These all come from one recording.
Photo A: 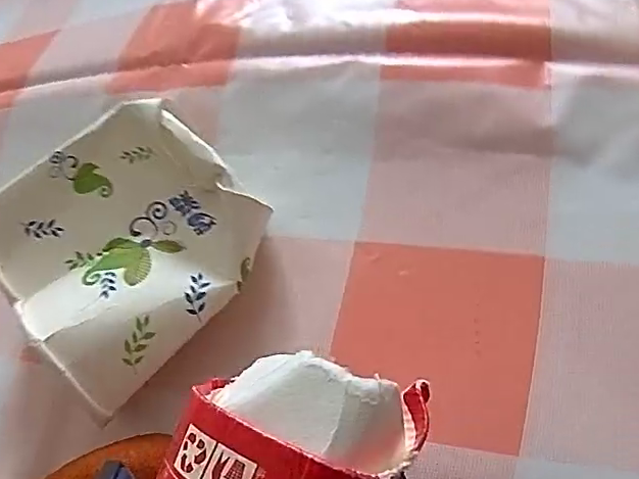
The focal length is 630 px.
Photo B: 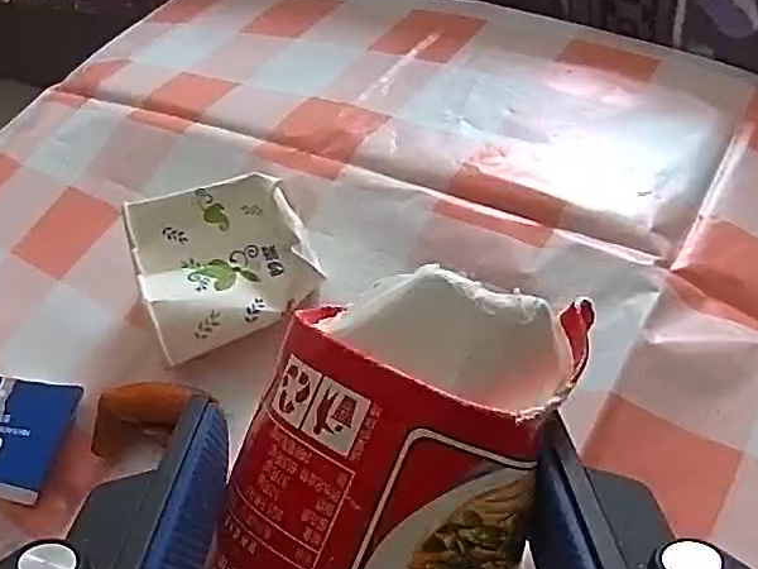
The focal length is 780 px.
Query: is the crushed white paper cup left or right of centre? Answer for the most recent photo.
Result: Left.
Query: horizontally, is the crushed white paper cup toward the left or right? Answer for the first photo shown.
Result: Left.
